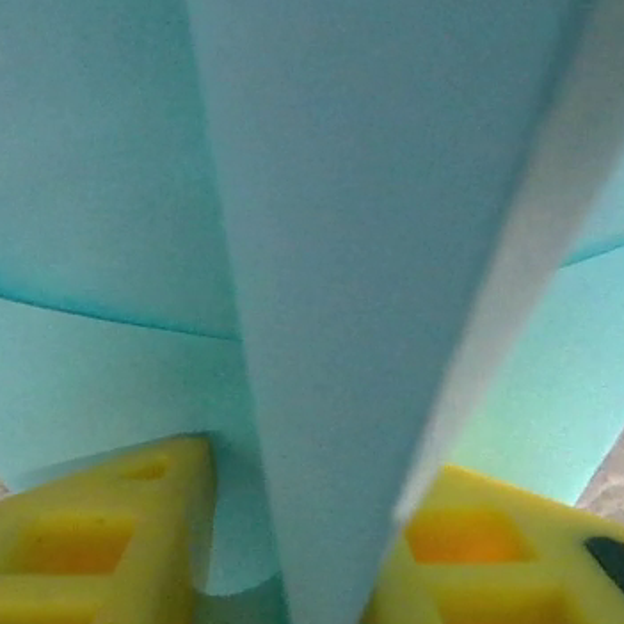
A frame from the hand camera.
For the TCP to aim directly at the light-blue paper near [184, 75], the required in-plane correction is 0.9 centimeters left and 5.3 centimeters up.
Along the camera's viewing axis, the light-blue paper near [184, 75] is 7.3 centimeters out.
